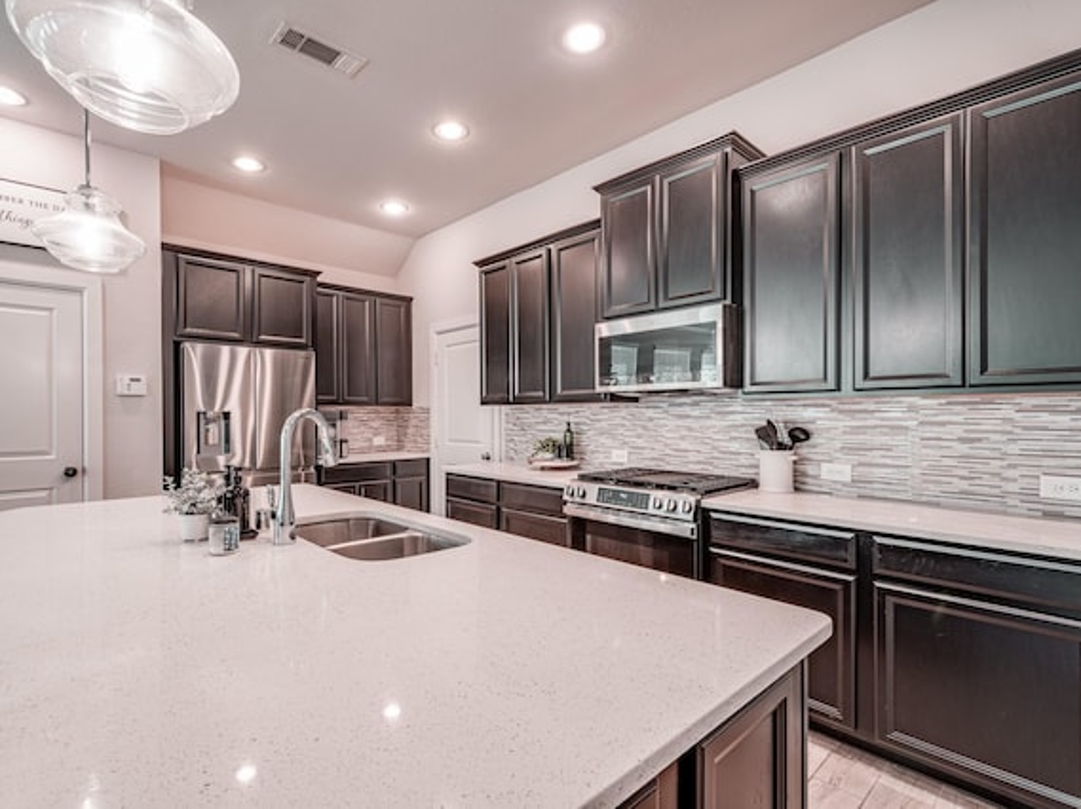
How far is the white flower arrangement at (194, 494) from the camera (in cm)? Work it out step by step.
Opposite edges: (165, 492), (223, 492)
Actual span ~ 18.5 cm
Apparent span = 223 - 165 = 58 px
Focal length ~ 540 px
Depth = focal length * actual span / apparent span = 540 * 18.5 / 58 = 172.2 cm
